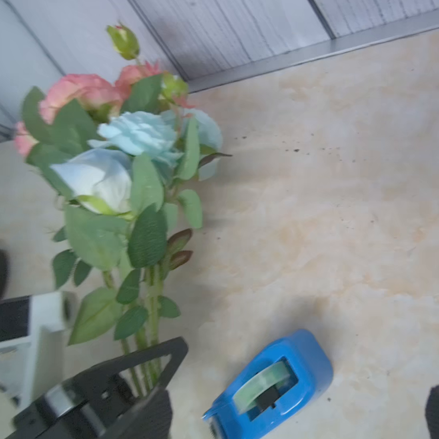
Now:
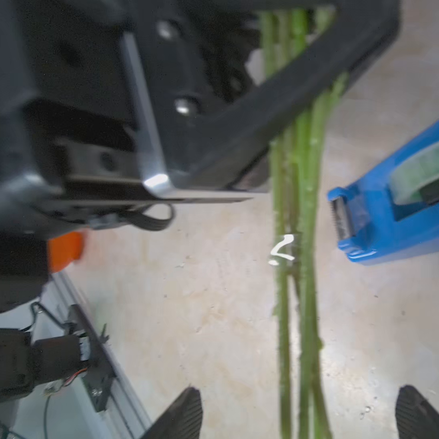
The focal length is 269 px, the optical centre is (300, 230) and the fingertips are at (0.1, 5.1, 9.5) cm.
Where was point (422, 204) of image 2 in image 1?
[259, 408]
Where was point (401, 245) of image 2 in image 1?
[257, 437]
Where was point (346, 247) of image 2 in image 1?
out of view
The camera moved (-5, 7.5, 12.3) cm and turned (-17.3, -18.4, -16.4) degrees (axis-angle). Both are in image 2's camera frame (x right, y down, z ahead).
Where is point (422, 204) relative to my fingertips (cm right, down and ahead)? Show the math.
Match in image 1: (259, 408)
Lens distortion: small
Corrected for the turn = (259, 408) rotated by (17.3, 18.4, 16.4) degrees = (314, 302)
Disparity in x = 314 − 422 = -108 px
Pixels from centre = 314 − 300 = 14 px
Depth = (focal length × move right − pixels from centre × move ahead) / disparity = (269 × (-5) − 14 × 12.3) / (-108) = (-1345 − 172.2) / (-108) = -1517.2 / (-108) = 14.0 cm
Right of the camera = (x − centre x) × depth / focal length = (422 − 300) × 14.0 / 269 = 6.3 cm
Down from the camera = (y − centre y) × depth / focal length = (204 − 230) × 14.0 / 269 = -1.4 cm
From the fingertips = (right, down, depth) − fingertips = (6.3, -1.4, 14.0) − (0.1, 5.1, 9.5) = (6.2, -6.5, 4.5) cm
Between the fingers? no
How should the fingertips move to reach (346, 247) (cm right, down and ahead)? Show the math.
Match in image 1: out of view, so can't triangulate
Estimated depth ≈ 16.0 cm
Right of the camera = (x − centre x) × depth / focal length = (346 − 300) × 16.0 / 269 = 2.7 cm
Down from the camera = (y − centre y) × depth / focal length = (247 − 230) × 16.0 / 269 = 1.0 cm
From the fingertips = (right, down, depth) − fingertips = (2.7, 1.0, 16.0) − (0.1, 5.1, 9.5) = (2.6, -4.1, 6.5) cm
Between the fingers? no
